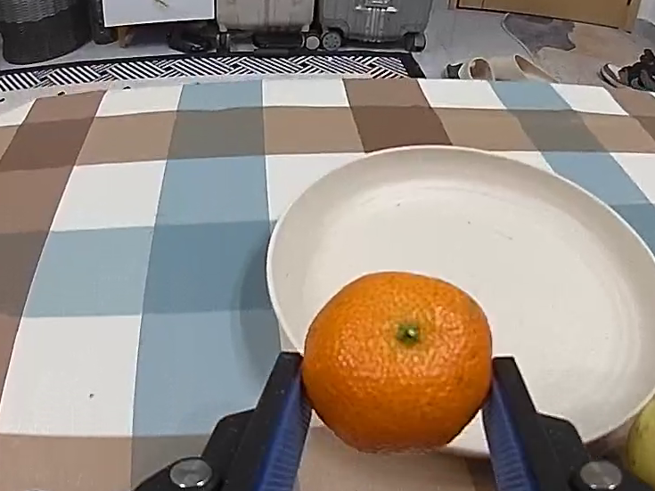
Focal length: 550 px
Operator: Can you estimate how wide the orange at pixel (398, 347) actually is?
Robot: 3.8 cm.
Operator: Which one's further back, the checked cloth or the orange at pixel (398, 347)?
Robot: The checked cloth.
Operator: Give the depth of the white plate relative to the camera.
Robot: 27.6 cm.
